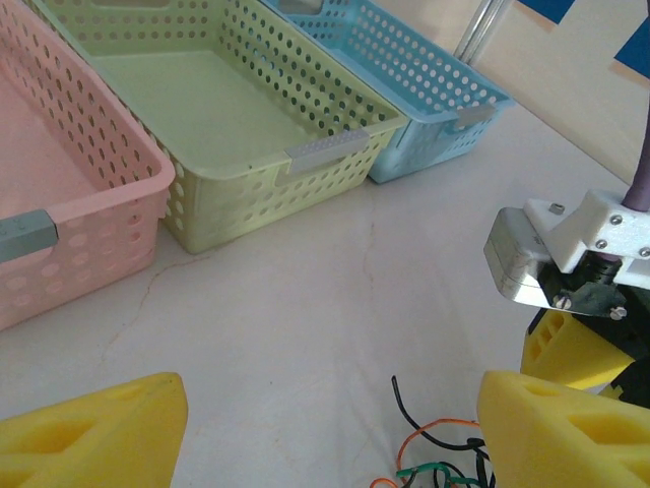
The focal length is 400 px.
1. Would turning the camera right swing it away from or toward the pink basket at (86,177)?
away from
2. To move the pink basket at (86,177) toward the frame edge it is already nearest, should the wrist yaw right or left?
right
